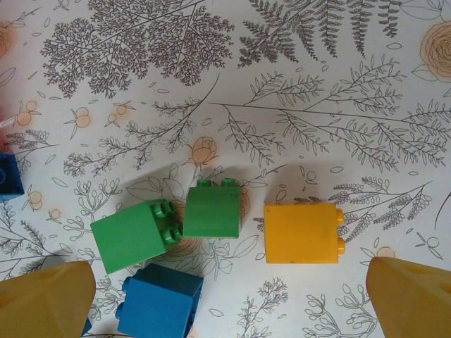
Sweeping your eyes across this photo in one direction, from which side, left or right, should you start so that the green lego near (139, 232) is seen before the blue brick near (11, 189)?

Right

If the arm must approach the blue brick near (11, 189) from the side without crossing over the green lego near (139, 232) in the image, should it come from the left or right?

Left

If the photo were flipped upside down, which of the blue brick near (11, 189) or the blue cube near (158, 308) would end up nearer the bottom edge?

The blue brick

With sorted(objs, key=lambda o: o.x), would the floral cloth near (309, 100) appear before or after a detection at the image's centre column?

After

